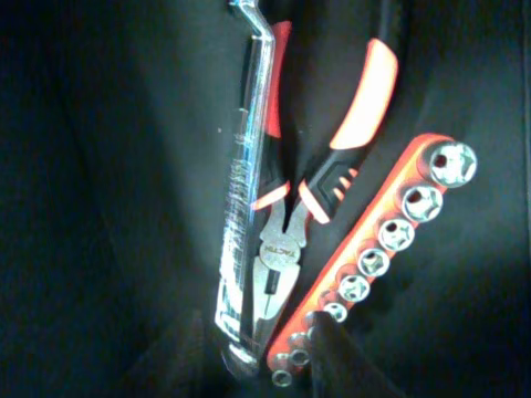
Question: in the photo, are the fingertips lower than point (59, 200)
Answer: Yes

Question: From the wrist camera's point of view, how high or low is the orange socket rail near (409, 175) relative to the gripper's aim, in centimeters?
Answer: Up 2.4 cm

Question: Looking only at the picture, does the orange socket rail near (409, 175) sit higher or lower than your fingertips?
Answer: Higher

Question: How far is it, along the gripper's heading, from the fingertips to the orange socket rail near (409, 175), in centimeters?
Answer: Approx. 5.2 cm

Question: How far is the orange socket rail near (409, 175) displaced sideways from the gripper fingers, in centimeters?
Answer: Right 5.7 cm

